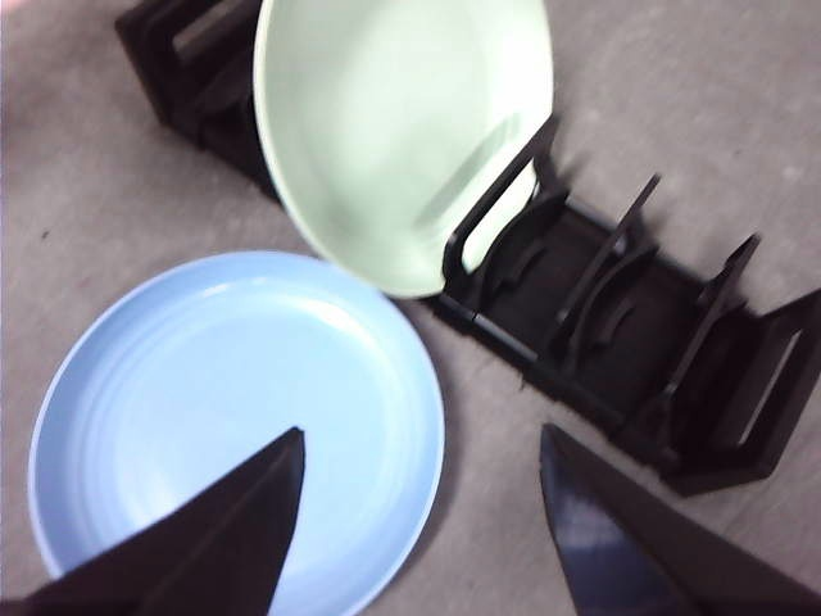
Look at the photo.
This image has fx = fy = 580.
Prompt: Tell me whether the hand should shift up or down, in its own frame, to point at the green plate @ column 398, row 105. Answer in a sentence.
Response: You'd move up.

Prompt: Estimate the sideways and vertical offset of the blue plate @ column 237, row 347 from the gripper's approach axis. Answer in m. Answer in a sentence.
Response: It's 0.103 m to the left and 0.067 m down in the gripper's frame.

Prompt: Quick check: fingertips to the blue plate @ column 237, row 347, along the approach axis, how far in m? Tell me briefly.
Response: Looks like 0.192 m.

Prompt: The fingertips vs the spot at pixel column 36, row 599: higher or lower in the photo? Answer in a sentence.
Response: In the photo, the fingertips appear higher than the spot at pixel column 36, row 599.

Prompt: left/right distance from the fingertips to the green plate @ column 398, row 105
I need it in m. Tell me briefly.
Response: From here, 0.012 m to the left.

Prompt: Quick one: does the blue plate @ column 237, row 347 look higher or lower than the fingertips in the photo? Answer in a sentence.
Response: The blue plate @ column 237, row 347 is higher in the photo.

